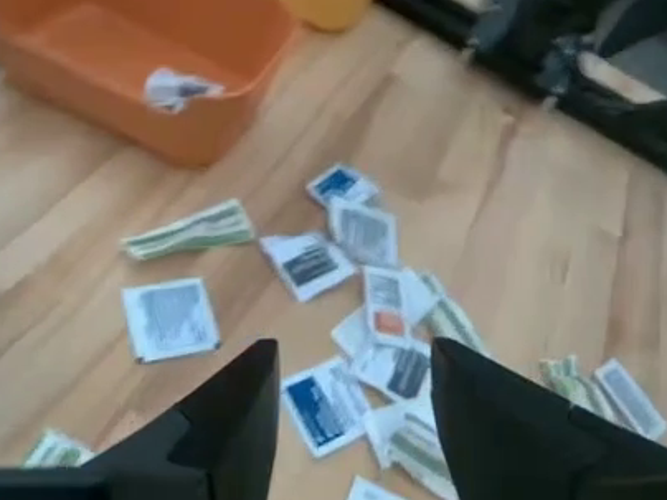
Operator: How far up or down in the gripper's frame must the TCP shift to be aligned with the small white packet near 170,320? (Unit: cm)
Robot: Down by 8.0 cm
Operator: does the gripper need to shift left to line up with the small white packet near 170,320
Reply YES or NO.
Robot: YES
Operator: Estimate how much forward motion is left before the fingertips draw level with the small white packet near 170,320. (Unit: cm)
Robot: About 19.3 cm
